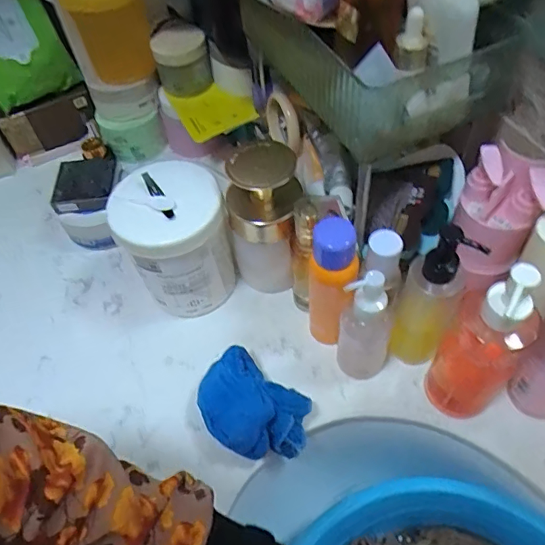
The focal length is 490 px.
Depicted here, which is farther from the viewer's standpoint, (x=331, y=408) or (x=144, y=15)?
(x=144, y=15)

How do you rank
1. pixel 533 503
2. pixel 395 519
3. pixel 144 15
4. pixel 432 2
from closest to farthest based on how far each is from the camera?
pixel 432 2, pixel 533 503, pixel 395 519, pixel 144 15

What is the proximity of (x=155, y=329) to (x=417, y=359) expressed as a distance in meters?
0.288

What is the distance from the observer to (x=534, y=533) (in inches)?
18.14

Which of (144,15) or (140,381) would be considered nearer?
(140,381)

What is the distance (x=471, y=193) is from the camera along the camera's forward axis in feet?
1.346

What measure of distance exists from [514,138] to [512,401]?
0.251 metres

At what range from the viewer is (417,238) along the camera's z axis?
0.439 meters

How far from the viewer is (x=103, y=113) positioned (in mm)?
673

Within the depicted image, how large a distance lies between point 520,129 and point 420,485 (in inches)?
13.16

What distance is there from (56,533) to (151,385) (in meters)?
0.256

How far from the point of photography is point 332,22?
38.4 cm

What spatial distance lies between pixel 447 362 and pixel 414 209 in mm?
138

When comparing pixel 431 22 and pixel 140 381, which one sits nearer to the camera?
pixel 431 22

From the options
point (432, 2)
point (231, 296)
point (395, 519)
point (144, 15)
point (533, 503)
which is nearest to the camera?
point (432, 2)

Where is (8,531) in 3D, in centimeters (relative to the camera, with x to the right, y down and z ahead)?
(-13.5, 13.3, 24.9)

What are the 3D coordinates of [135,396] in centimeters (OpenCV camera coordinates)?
(-14.3, 13.0, 50.7)

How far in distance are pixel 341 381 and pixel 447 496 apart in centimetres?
14.3

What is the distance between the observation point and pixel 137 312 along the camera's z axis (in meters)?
0.572

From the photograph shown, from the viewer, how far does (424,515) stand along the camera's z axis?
0.484m

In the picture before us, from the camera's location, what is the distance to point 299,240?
460 millimetres

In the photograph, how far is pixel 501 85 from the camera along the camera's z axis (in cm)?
38.8

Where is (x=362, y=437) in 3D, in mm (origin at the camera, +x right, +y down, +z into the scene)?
(88, 163, 480)
